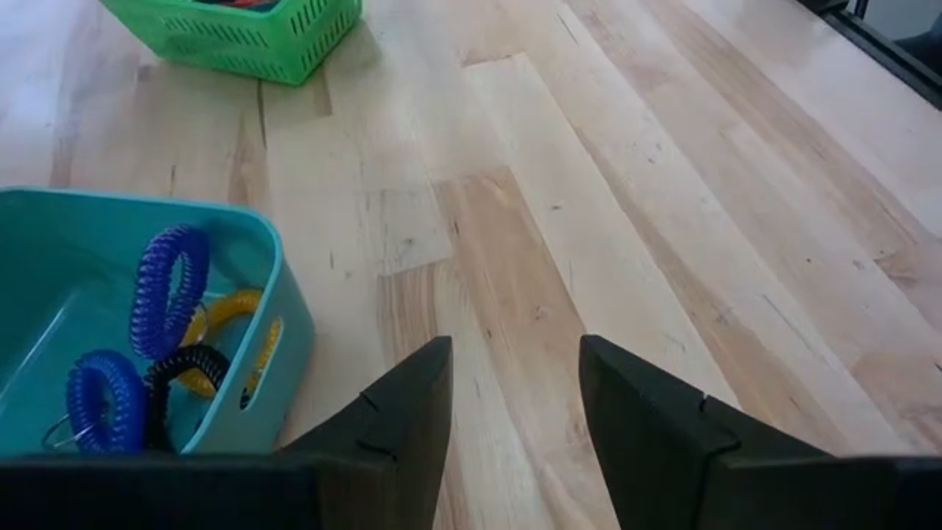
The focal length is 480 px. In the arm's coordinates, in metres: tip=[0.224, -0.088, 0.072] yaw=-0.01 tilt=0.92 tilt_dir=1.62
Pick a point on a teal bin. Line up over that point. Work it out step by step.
Teal bin: pixel (77, 234)
Going straight down, the gripper lands at: (519, 441)
Offset right in the picture ≈ -0.192 m
Offset up in the picture ≈ 0.083 m
Picture right, in the arm's axes = (cos(yaw), sin(yaw)) = (cos(-0.01), sin(-0.01)) = (1.000, -0.010)
Picture up, in the arm's axes = (-sin(yaw), cos(yaw)) = (0.010, 1.000)
Move = offset right × picture right + offset up × picture up = -0.192 × (1.000, -0.010) + 0.083 × (0.010, 1.000) = (-0.191, 0.085) m
Target = tip + move = (0.224, -0.088) + (-0.191, 0.085) = (0.033, -0.003) m
Distance to move = √((-0.191)² + 0.085²) = 0.209 m
Already lined up (within 0.02 m)? 0.209 ≥ 0.02, so no
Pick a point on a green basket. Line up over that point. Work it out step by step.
Green basket: pixel (273, 44)
Going straight down, the gripper lands at: (519, 441)
Offset right in the picture ≈ -0.134 m
Offset up in the picture ≈ 0.220 m
Picture right, in the arm's axes = (cos(yaw), sin(yaw)) = (cos(-0.01), sin(-0.01)) = (1.000, -0.010)
Picture up, in the arm's axes = (-sin(yaw), cos(yaw)) = (0.010, 1.000)
Move = offset right × picture right + offset up × picture up = -0.134 × (1.000, -0.010) + 0.220 × (0.010, 1.000) = (-0.132, 0.221) m
Target = tip + move = (0.224, -0.088) + (-0.132, 0.221) = (0.092, 0.133) m
Distance to move = √((-0.132)² + 0.221²) = 0.257 m
Already lined up (within 0.02 m)? 0.257 ≥ 0.02, so no
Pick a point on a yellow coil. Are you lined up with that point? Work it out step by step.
Yellow coil: pixel (240, 304)
Going straight down, the gripper lands at: (519, 441)
Offset right in the picture ≈ -0.123 m
Offset up in the picture ≈ 0.060 m
Picture right, in the arm's axes = (cos(yaw), sin(yaw)) = (cos(-0.01), sin(-0.01)) = (1.000, -0.010)
Picture up, in the arm's axes = (-sin(yaw), cos(yaw)) = (0.010, 1.000)
Move = offset right × picture right + offset up × picture up = -0.123 × (1.000, -0.010) + 0.060 × (0.010, 1.000) = (-0.122, 0.061) m
Target = tip + move = (0.224, -0.088) + (-0.122, 0.061) = (0.102, -0.027) m
Distance to move = √((-0.122)² + 0.061²) = 0.136 m
Lined up (within 0.02 m)? 0.136 ≥ 0.02, so no
